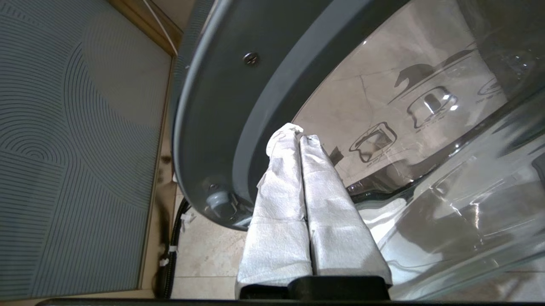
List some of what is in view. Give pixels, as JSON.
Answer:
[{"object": "open washer door", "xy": [382, 106]}]

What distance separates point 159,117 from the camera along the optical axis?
4.328 ft
